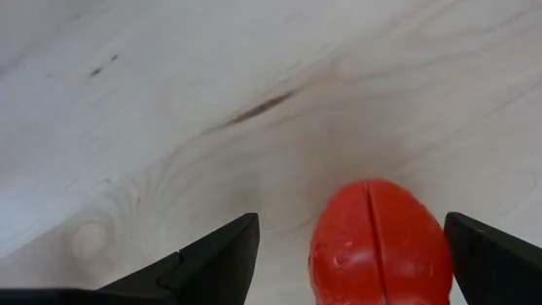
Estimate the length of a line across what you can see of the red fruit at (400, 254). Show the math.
True size ≈ 3.7 cm
Opposite edges: (311, 251), (450, 256)
Size in the image = √((450 - 311)² + (256 - 251)²) = 139 px
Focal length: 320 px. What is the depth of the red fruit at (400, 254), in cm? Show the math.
Distance = focal length × true size / size in the image = 320 × 3.7 / 139 = 8.5 cm
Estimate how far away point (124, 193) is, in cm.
11.1
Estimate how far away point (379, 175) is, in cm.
11.5
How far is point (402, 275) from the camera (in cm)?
7.6
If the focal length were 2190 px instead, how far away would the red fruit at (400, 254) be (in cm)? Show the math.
Distance = focal length × true size / size in the image = 2190 × 3.7 / 139 = 58.3 cm
